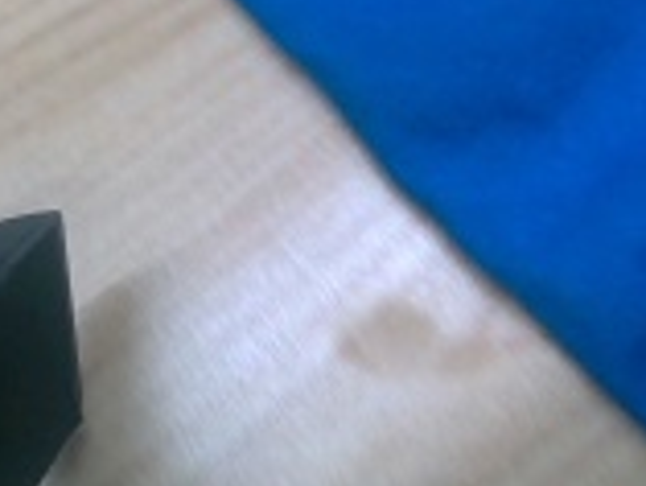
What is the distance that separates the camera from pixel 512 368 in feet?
0.34

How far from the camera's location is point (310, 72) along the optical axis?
0.384ft

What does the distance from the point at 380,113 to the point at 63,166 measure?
41 mm

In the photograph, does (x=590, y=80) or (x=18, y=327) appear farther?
(x=590, y=80)

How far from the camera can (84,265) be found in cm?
11.1

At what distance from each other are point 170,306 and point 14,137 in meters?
0.03

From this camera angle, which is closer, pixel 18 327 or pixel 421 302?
pixel 18 327

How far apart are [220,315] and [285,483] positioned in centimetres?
2.1

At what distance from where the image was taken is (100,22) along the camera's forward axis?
0.12m

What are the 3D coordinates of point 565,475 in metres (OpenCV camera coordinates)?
(0.027, 0.026, 0.099)

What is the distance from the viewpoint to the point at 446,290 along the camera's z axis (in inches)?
4.20

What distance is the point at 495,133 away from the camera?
11.1 cm

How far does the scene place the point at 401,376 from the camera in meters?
0.10

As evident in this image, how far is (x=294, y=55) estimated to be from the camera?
0.387 feet

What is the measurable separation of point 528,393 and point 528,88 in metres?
0.04

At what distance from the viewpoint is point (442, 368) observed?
104 mm

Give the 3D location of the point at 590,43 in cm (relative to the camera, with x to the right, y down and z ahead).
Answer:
(3.5, -2.6, 11.3)

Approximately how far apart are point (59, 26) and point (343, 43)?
3.9cm

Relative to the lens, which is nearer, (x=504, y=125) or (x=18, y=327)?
(x=18, y=327)

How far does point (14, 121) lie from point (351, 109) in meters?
0.04

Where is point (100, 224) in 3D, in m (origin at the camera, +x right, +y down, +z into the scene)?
(-0.027, -0.002, 0.112)
